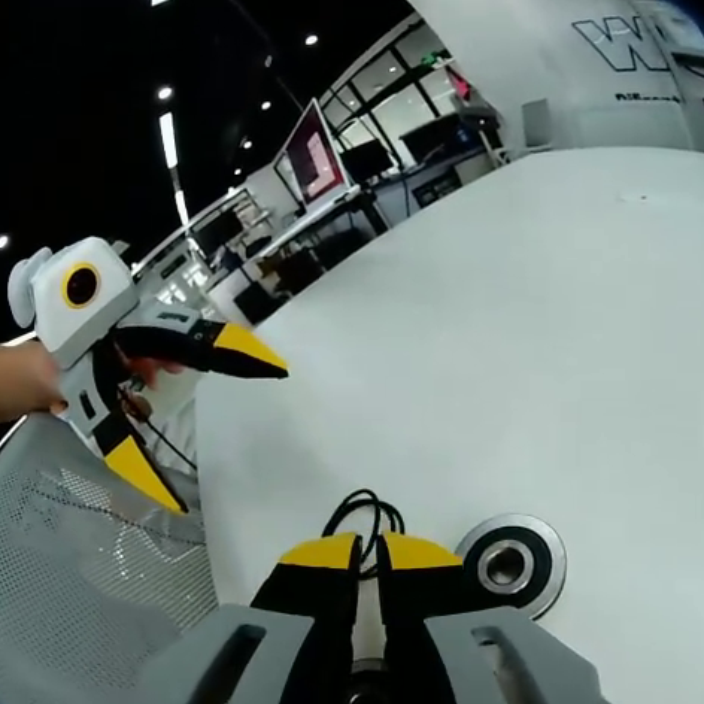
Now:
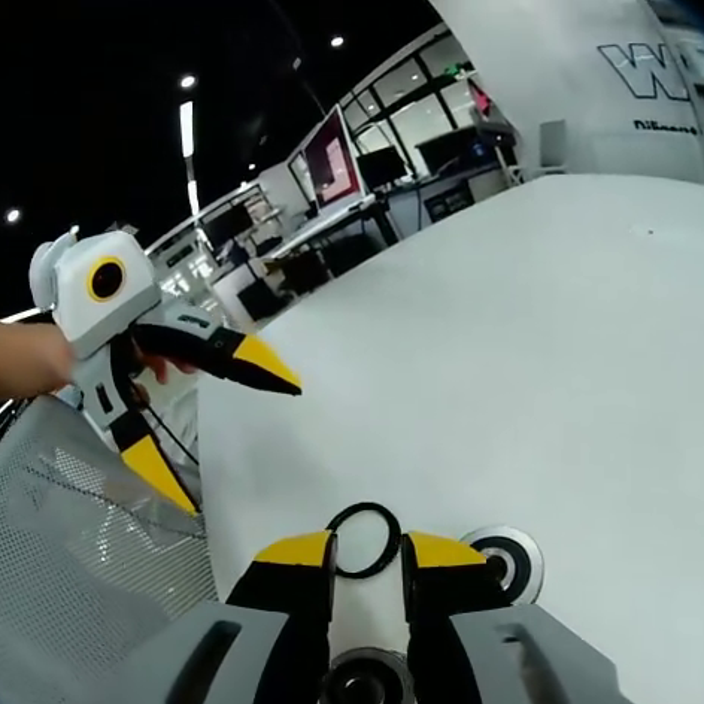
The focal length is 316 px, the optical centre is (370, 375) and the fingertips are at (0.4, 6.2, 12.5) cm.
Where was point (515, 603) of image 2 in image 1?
[535, 601]
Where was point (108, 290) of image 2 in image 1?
[83, 296]
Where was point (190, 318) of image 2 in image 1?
[169, 315]
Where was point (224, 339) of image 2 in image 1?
[204, 330]
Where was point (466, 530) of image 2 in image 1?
[477, 520]
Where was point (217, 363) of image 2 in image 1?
[201, 357]
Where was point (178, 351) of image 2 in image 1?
[161, 350]
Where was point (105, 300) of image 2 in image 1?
[81, 306]
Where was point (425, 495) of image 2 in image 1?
[432, 485]
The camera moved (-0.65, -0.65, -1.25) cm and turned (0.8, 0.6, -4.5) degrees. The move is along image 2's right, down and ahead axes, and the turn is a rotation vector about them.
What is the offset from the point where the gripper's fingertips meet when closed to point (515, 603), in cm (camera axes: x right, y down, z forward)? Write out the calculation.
In image 1: (535, 601)
Lens distortion: too large to triangulate
Depth ≈ 8.6 cm
Right of the camera ≈ 5.4 cm
Down from the camera ≈ 8.4 cm
Offset = (right, down, depth) − fingertips = (5.4, 8.4, 8.6) − (0.4, 6.2, 12.5) = (5.0, 2.2, -3.9) cm
Between the fingers? no
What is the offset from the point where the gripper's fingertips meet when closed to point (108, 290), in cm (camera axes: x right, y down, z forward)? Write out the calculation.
In image 1: (83, 296)
Lens distortion: too large to triangulate
Depth ≈ 13.5 cm
Right of the camera ≈ -15.6 cm
Down from the camera ≈ -5.1 cm
Offset = (right, down, depth) − fingertips = (-15.6, -5.1, 13.5) − (0.4, 6.2, 12.5) = (-16.0, -11.3, 1.0) cm
Between the fingers? no
